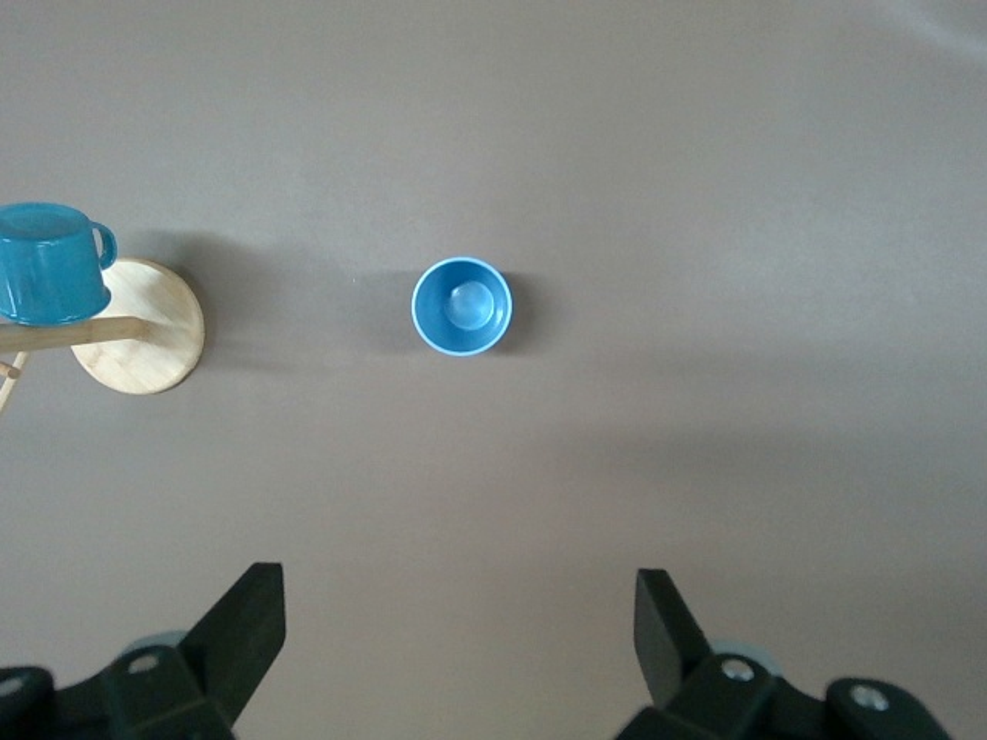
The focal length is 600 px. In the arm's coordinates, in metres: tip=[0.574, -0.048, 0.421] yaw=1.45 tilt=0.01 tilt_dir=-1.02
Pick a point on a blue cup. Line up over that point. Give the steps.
Blue cup: at (53, 262)
Spot straight below the gripper: (493, 397)
Offset right in the picture ≈ -0.311 m
Offset up in the picture ≈ 0.126 m
Picture right, in the arm's axes = (cos(yaw), sin(yaw)) = (cos(1.45), sin(1.45)) = (0.121, 0.993)
Picture up, in the arm's axes = (-sin(yaw), cos(yaw)) = (-0.993, 0.121)
Move = offset right × picture right + offset up × picture up = -0.311 × (0.121, 0.993) + 0.126 × (-0.993, 0.121) = (-0.163, -0.294) m
New position = tip + move = (0.574, -0.048) + (-0.163, -0.294) = (0.411, -0.342) m
Distance to move = √((-0.163)² + (-0.294)²) = 0.336 m
Lined up to begin with (within 0.02 m)? 0.336 ≥ 0.02, so no
